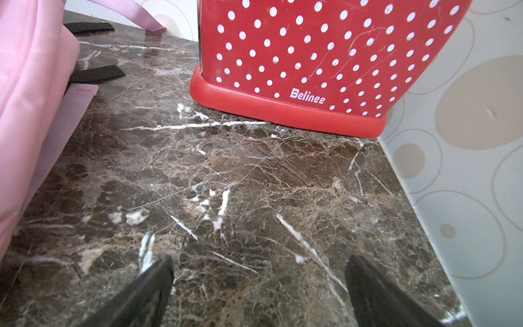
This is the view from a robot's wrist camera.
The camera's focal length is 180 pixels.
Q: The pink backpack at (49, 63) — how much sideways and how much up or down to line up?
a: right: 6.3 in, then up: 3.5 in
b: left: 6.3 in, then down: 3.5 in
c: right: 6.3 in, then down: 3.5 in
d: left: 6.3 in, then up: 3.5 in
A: d: left: 6.3 in, then up: 3.5 in
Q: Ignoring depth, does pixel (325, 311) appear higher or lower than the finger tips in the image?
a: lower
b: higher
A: a: lower
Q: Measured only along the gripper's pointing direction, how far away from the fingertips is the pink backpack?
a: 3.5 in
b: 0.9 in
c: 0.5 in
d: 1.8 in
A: a: 3.5 in
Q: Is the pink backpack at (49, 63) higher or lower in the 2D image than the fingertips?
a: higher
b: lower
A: a: higher
